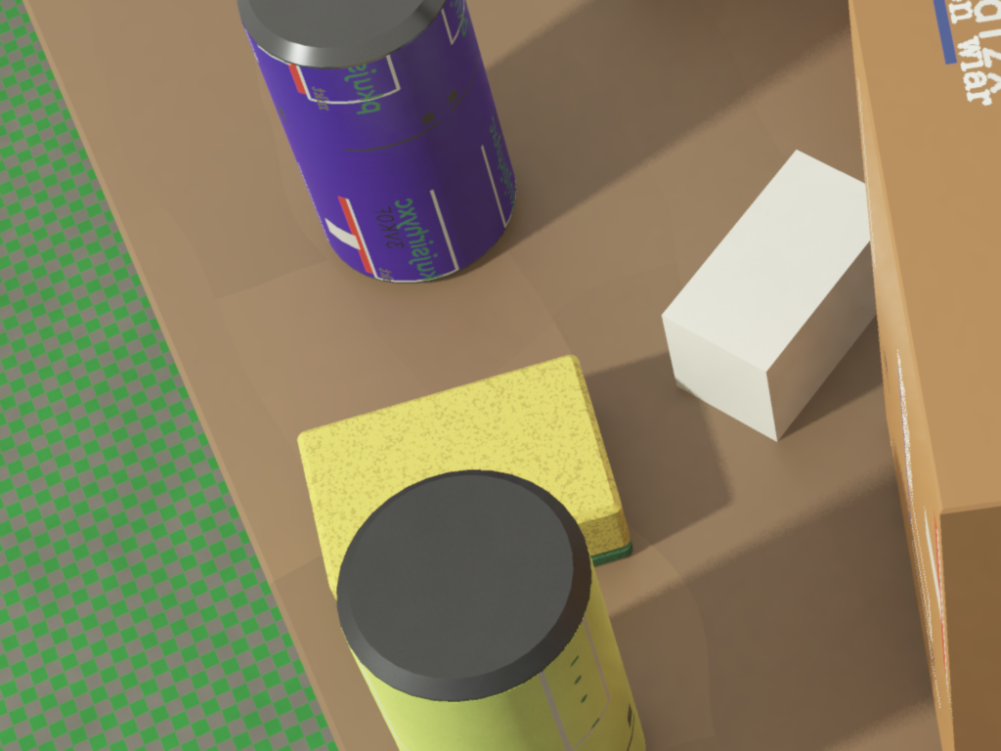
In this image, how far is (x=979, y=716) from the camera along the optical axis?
0.66 meters

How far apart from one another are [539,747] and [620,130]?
0.892 ft

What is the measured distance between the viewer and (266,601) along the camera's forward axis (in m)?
1.83

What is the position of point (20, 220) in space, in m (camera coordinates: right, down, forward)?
(-0.370, -0.119, 2.044)

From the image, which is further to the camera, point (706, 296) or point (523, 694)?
point (706, 296)

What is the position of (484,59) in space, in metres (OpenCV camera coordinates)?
(-0.006, -0.109, 0.918)

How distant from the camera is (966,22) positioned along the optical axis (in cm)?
63.6

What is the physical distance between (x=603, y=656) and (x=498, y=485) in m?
0.05

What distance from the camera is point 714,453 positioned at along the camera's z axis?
82.0 centimetres

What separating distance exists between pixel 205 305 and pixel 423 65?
0.463ft

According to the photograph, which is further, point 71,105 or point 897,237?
point 71,105

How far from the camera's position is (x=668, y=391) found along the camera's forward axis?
0.83 m

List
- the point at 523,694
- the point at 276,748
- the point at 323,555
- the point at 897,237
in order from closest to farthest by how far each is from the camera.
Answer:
the point at 897,237
the point at 523,694
the point at 323,555
the point at 276,748

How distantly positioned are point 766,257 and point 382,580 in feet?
0.63

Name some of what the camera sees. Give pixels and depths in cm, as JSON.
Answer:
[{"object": "block", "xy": [777, 298], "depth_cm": 79.7}]

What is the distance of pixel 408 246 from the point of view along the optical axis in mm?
850

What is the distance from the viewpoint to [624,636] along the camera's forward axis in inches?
31.19

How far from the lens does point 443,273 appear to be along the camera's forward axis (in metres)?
0.86
